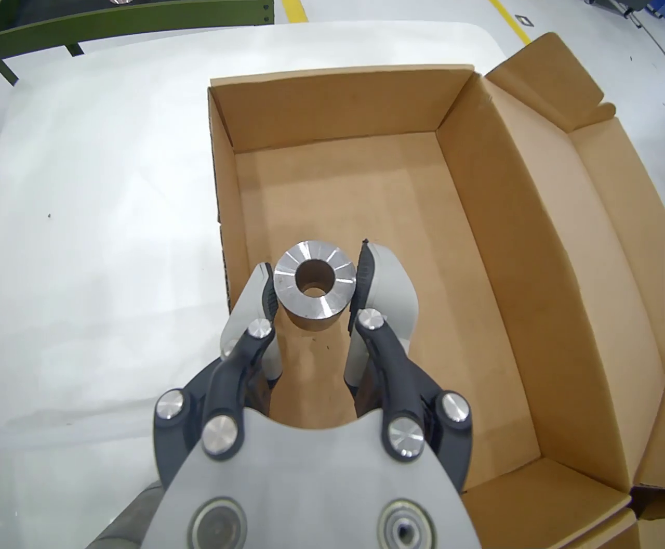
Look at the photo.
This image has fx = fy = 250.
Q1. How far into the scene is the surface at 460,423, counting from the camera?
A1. It's 6.4 centimeters away.

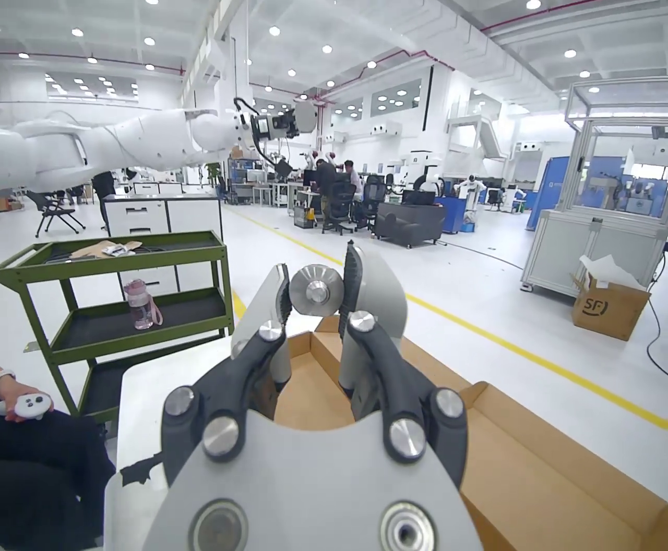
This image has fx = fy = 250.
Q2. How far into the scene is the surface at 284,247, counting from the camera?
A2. It's 358.3 centimeters away.

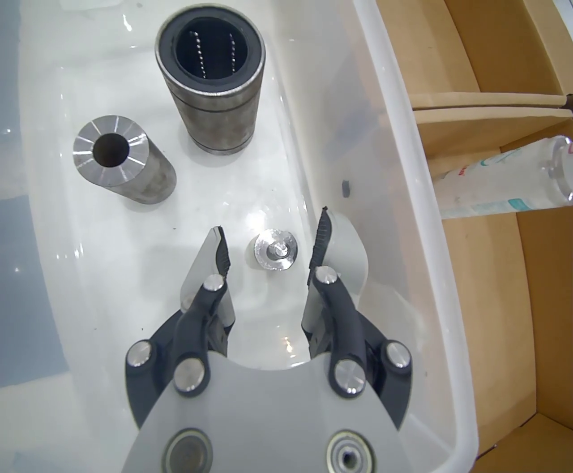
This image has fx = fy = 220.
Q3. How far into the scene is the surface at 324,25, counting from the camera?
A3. It's 10.5 centimeters away.

